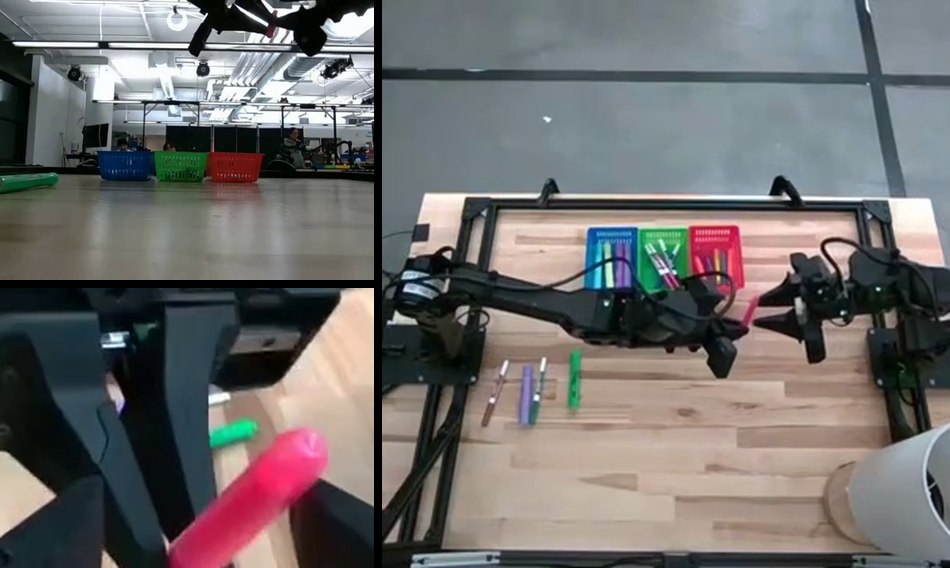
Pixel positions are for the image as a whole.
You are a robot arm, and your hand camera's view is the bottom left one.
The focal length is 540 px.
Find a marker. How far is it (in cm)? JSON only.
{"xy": [250, 517], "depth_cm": 9.9}
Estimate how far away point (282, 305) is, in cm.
19.0
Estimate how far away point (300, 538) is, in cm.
9.9
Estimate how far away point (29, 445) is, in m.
0.162
